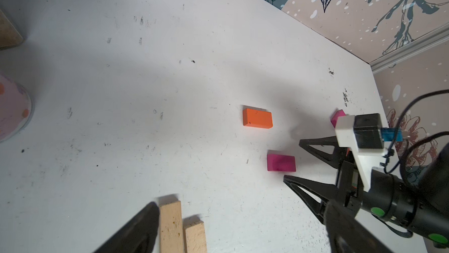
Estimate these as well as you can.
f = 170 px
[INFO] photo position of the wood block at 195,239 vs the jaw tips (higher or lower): Lower.
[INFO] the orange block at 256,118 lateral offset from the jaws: 1 inch right.
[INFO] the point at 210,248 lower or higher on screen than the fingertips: Lower.
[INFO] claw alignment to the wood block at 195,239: 2 inches left / 6 inches down.
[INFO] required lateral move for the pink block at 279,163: Right.
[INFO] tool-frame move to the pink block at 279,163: It's 3 inches right, 5 inches down and 7 inches forward.
